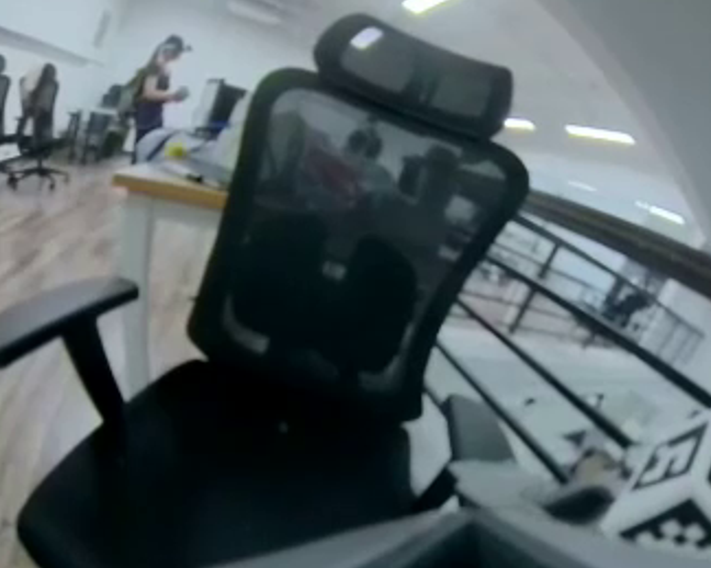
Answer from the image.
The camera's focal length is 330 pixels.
Identify the one closer to the camera: the spot at <492, 191> or the chair at <231, 468>.
the chair at <231, 468>
Could you work out the distance between the spot at <571, 176> and the chair at <231, 468>?
5.82 m
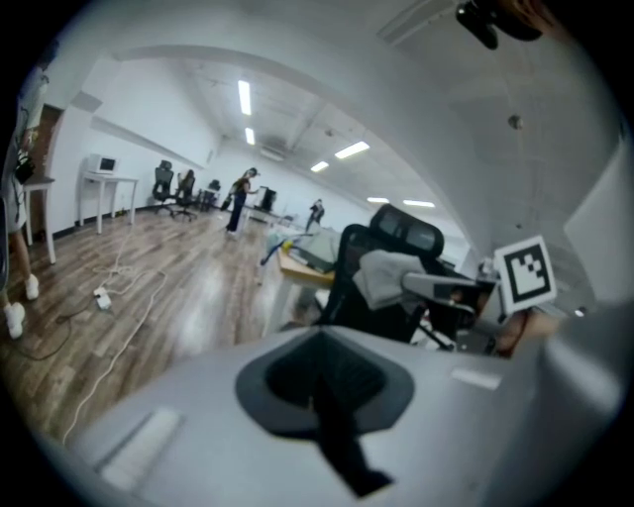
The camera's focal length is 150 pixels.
Identify the one closer to the camera: the spot at <249, 302> or the spot at <330, 312>.
the spot at <330, 312>
Could you work out the distance between the chair at <347, 281> and the spot at <330, 312>?
0.14 m
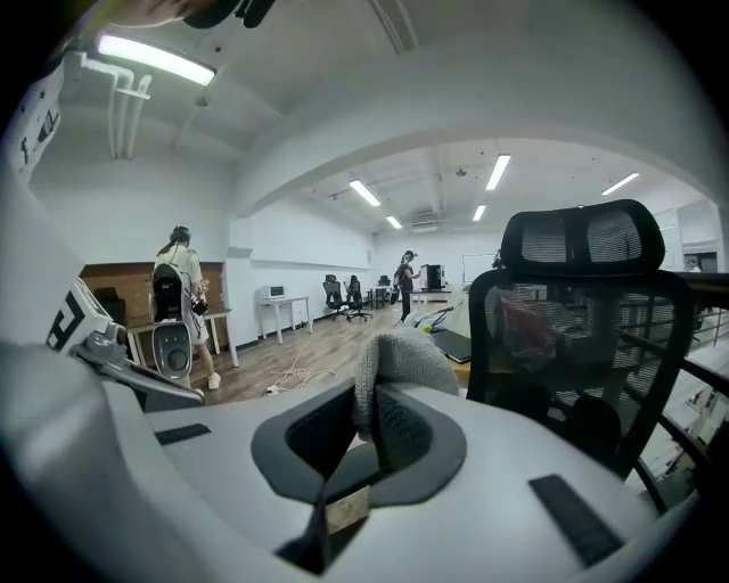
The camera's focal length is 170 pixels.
Identify the one closer to the camera: the cloth at <399, 362> or the spot at <474, 318>.
the cloth at <399, 362>
Could you work out the distance between the spot at <255, 337> and the spot at <284, 238>?
1.96 m
